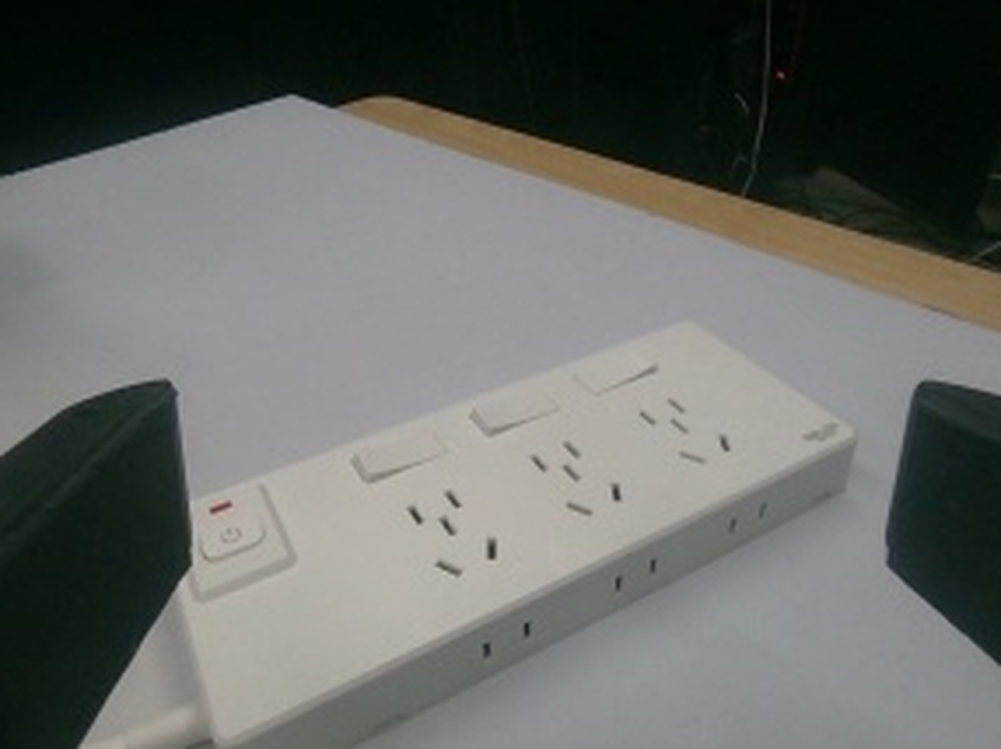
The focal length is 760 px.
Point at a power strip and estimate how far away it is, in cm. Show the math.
Position in the image: (407, 561)
Edge pixels: (192, 656), (837, 421)
Size in pixels = √((837 - 192)² + (656 - 421)²) = 686 px
Actual size ≈ 21.2 cm
Distance = focal length × actual size / size in pixels = 760 × 21.2 / 686 = 23.5 cm
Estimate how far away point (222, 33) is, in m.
0.936
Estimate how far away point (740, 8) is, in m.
1.753
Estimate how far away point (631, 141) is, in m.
1.654
